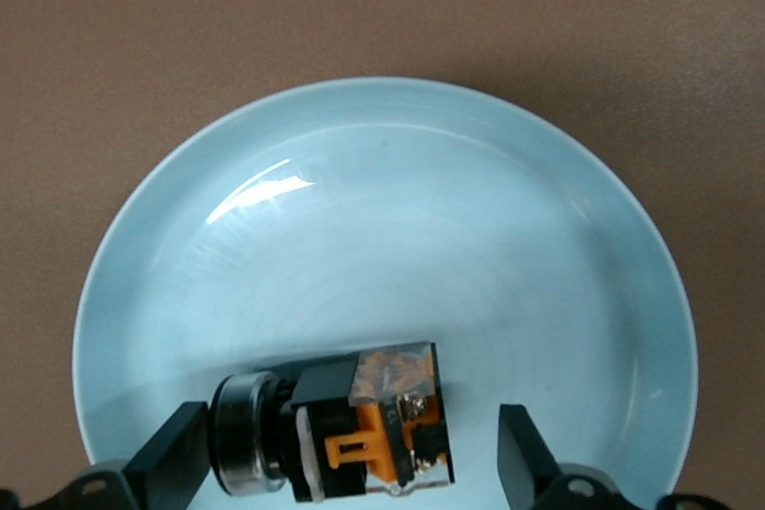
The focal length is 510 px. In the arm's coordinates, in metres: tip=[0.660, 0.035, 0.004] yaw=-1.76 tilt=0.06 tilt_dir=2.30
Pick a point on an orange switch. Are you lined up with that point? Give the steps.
Orange switch: pixel (368, 427)
Going straight down, the gripper lands at: (353, 432)
Offset right in the image ≈ 0.007 m
Offset up in the image ≈ 0.017 m
Image right, in the arm's axes = (cos(yaw), sin(yaw)) = (cos(-1.76), sin(-1.76)) = (-0.188, -0.982)
Image up, in the arm's axes = (-sin(yaw), cos(yaw)) = (0.982, -0.188)
Move = offset right × image right + offset up × image up = 0.007 × (-0.188, -0.982) + 0.017 × (0.982, -0.188) = (0.015, -0.010) m
New position = tip + move = (0.660, 0.035) + (0.015, -0.010) = (0.675, 0.025) m
Distance to move = √(0.015² + (-0.010)²) = 0.018 m
Lined up (within 0.02 m)? 0.018 < 0.02, so yes
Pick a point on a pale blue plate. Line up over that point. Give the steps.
Pale blue plate: pixel (393, 210)
Going straight down, the gripper lands at: (353, 432)
Offset right in the image ≈ 0.015 m
Offset up in the image ≈ 0.072 m
Image right, in the arm's axes = (cos(yaw), sin(yaw)) = (cos(-1.76), sin(-1.76)) = (-0.188, -0.982)
Image up, in the arm's axes = (-sin(yaw), cos(yaw)) = (0.982, -0.188)
Move = offset right × image right + offset up × image up = 0.015 × (-0.188, -0.982) + 0.072 × (0.982, -0.188) = (0.068, -0.028) m
New position = tip + move = (0.660, 0.035) + (0.068, -0.028) = (0.728, 0.007) m
Distance to move = √(0.068² + (-0.028)²) = 0.074 m
Lined up before the move (within 0.02 m)? 0.074 ≥ 0.02, so no
